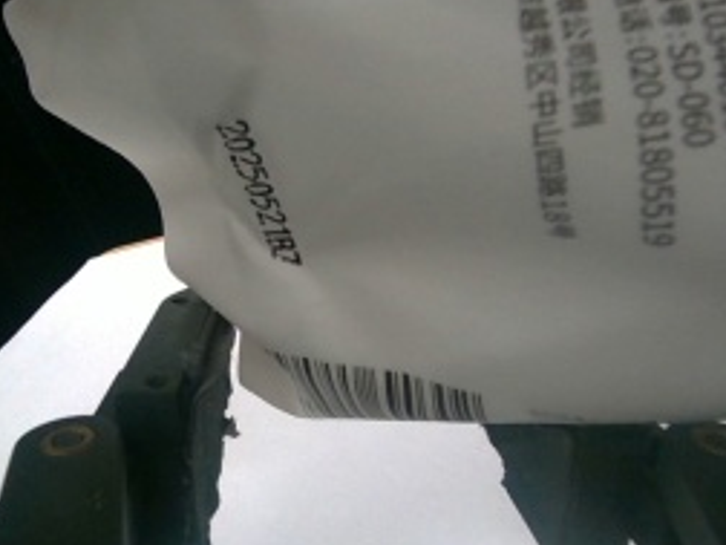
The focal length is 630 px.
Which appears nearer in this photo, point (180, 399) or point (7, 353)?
point (180, 399)

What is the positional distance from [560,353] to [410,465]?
171mm

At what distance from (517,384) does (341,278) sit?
0.89 inches

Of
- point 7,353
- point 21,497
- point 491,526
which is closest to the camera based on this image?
point 21,497

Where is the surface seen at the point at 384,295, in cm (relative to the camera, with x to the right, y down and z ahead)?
(0.2, 0.3, 7.0)

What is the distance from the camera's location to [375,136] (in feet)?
0.210

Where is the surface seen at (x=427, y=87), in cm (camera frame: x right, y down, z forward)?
(0.6, -1.8, 6.2)

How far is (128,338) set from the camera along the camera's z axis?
38.4cm

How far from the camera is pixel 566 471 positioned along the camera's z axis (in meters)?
0.079

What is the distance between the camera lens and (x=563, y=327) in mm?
67

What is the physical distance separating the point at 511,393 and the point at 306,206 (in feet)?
0.101

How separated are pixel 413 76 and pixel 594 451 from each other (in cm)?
4.8

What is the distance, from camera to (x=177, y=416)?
7.3 centimetres

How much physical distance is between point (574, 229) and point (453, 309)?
0.015 m

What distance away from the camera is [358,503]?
0.721 ft

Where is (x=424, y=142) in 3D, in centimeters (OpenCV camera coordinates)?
(0.6, -1.3, 6.3)

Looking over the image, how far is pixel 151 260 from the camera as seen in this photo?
19.02 inches

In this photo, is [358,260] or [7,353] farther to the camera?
[7,353]

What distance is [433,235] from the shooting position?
2.63 inches

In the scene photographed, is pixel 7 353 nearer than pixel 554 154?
No

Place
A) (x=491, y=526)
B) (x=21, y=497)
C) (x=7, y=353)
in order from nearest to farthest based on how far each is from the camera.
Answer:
(x=21, y=497) < (x=491, y=526) < (x=7, y=353)

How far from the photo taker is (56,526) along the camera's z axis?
2.18 inches

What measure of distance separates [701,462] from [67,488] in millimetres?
66
